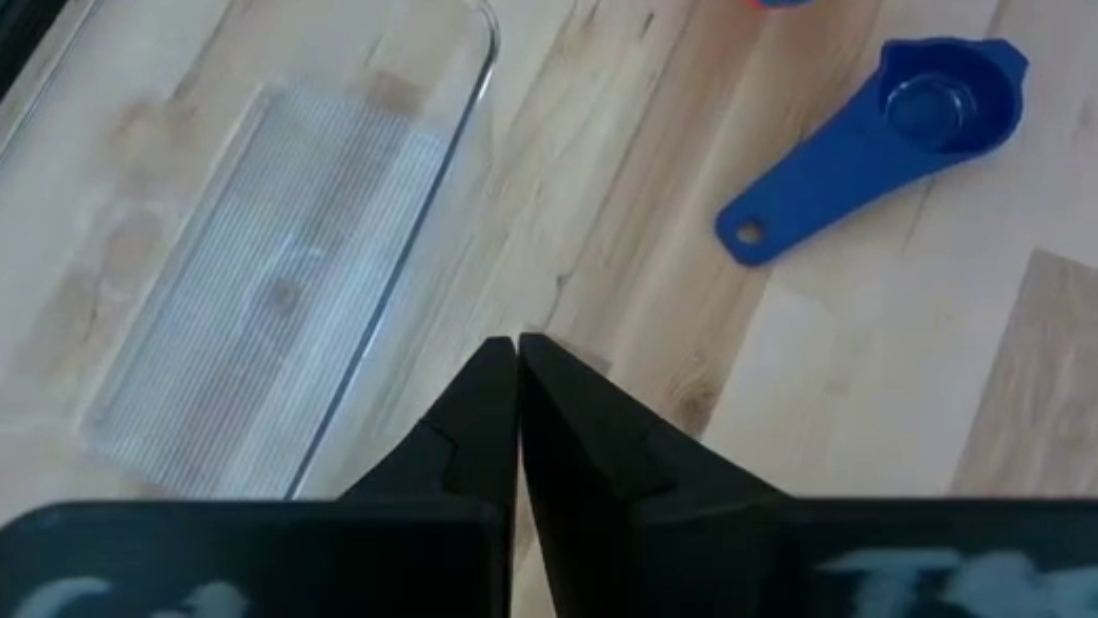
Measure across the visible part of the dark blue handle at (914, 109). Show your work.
Real span ≈ 12.1 cm
Opposite edges: (739, 196), (1022, 56)
Apparent span = sqrt((1022 - 739)^2 + (196 - 56)^2) = 316 px
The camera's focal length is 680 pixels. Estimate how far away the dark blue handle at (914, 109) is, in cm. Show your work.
Depth = focal length * real span / apparent span = 680 * 12.1 / 316 = 26.0 cm
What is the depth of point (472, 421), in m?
0.074
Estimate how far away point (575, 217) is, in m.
0.306
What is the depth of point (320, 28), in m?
0.356
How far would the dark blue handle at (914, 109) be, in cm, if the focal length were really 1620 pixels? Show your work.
Depth = focal length * real span / apparent span = 1620 * 12.1 / 316 = 62.0 cm
